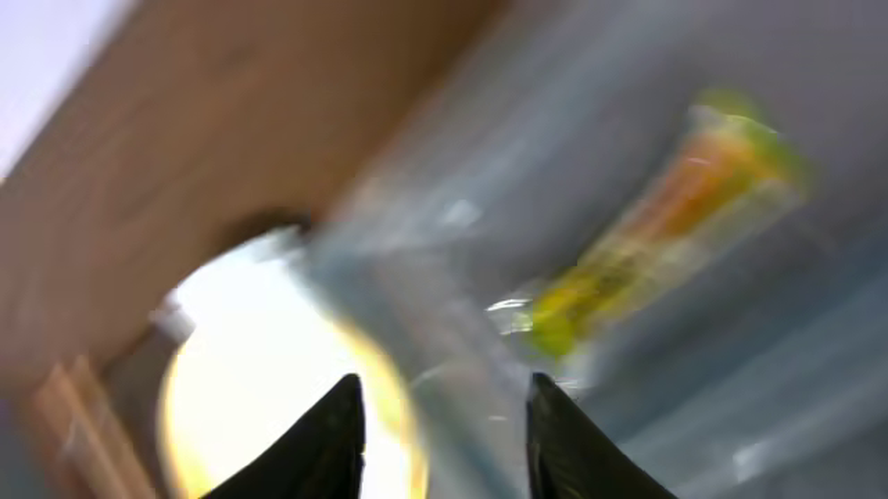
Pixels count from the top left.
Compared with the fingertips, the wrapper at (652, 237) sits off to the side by 10.0 centimeters right.
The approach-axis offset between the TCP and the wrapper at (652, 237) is 12.4 centimeters.
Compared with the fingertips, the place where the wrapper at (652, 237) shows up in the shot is higher.
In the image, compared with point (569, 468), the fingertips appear higher.
